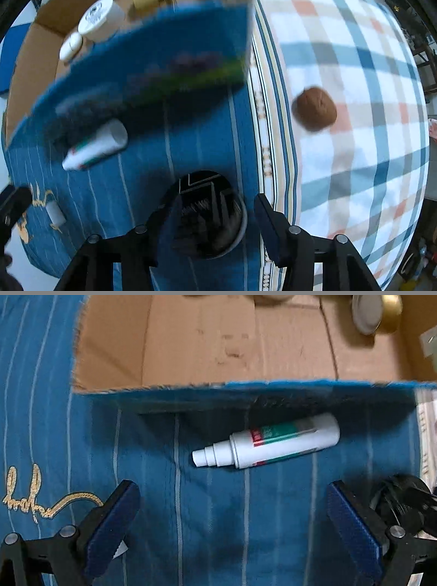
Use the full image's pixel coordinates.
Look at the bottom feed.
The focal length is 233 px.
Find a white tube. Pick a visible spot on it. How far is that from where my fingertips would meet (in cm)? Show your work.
Where the fingertips would meet: at (230, 473), depth ≈ 13.1 cm
White tube: at (267, 445), depth ≈ 18.9 cm
Forward = object depth − fingertip depth = 18.9 − 13.1 = 5.8 cm
Right of the fingertips ≈ 3.1 cm
Down from the fingertips ≈ -0.8 cm
Total distance = √(forward² + right² + down²) = √(5.8² + 3.1² + (-0.8)²) = 6.6 cm
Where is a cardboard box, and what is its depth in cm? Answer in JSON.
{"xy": [115, 328], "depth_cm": 16.0}
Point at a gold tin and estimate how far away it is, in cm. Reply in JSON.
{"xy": [379, 307], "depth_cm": 17.4}
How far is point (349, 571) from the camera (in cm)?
18.7
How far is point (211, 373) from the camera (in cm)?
21.6
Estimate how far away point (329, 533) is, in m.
0.195
